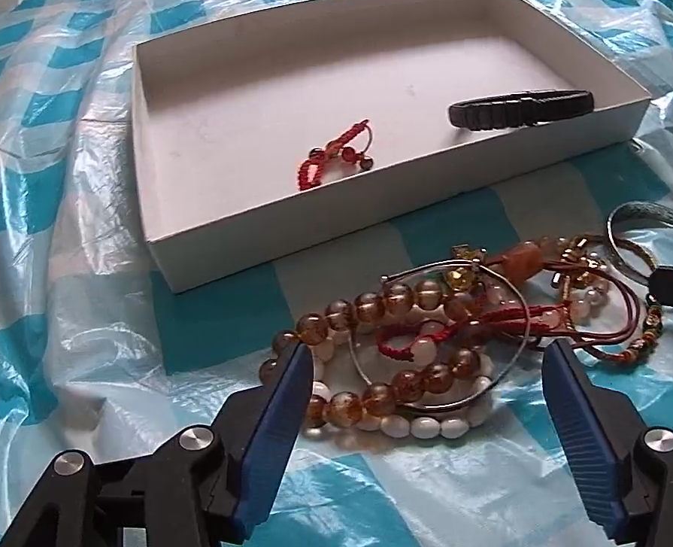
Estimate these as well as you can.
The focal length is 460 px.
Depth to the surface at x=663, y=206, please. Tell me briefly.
0.212 meters, roughly.

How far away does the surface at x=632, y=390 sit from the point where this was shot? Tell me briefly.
Roughly 0.143 meters from the viewpoint.

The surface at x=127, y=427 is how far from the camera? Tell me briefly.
Maybe 0.140 meters.

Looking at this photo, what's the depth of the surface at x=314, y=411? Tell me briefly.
The depth is 0.153 meters.

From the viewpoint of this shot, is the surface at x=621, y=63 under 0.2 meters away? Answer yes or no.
no

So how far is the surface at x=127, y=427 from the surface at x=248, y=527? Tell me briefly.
The distance is about 0.088 meters.

